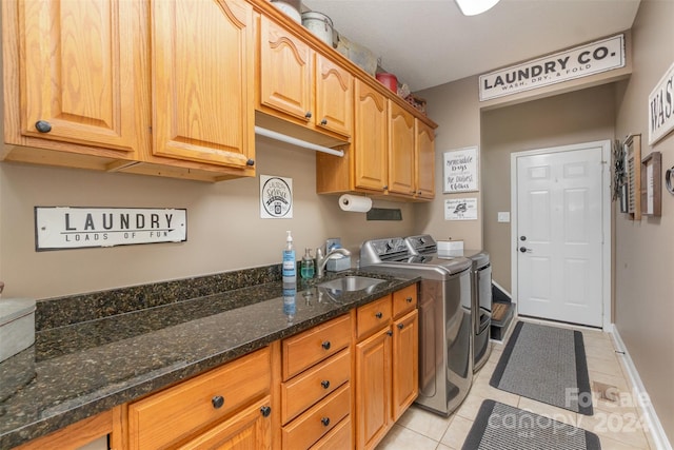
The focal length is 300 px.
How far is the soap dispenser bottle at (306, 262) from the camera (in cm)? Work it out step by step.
Opposite edges: (307, 248), (307, 280)
Actual size ≈ 19.8 cm
Size in pixels = 280 − 248 = 32 px
Distance from the camera = focal length × actual size / size in pixels = 300 × 19.8 / 32 = 185.6 cm
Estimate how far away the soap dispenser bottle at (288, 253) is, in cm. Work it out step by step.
Opposite edges: (288, 230), (288, 283)
Actual size ≈ 28.9 cm
Size in pixels = 283 − 230 = 53 px
Distance from the camera = focal length × actual size / size in pixels = 300 × 28.9 / 53 = 163.6 cm
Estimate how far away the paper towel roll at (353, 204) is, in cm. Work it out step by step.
Opposite edges: (338, 202), (372, 204)
Actual size ≈ 23.0 cm
Size in pixels = √((372 − 338)² + (204 − 202)²) = 34 px
Distance from the camera = focal length × actual size / size in pixels = 300 × 23.0 / 34 = 202.9 cm
